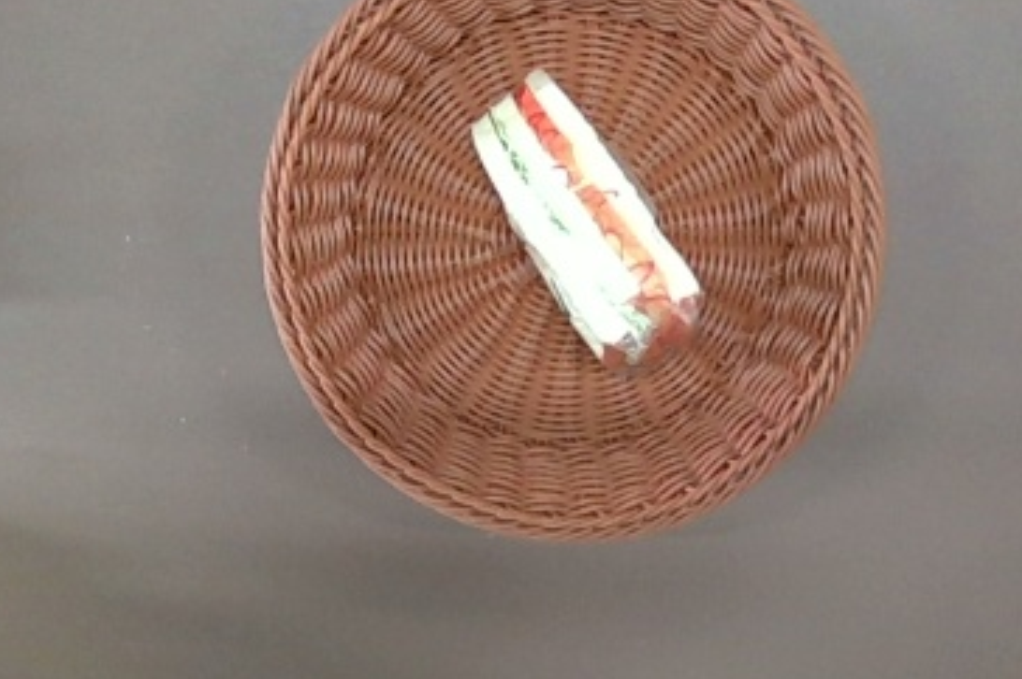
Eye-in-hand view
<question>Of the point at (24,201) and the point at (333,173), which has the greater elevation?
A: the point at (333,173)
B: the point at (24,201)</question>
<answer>A</answer>
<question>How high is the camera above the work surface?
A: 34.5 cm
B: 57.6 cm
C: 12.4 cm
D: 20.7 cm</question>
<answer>B</answer>
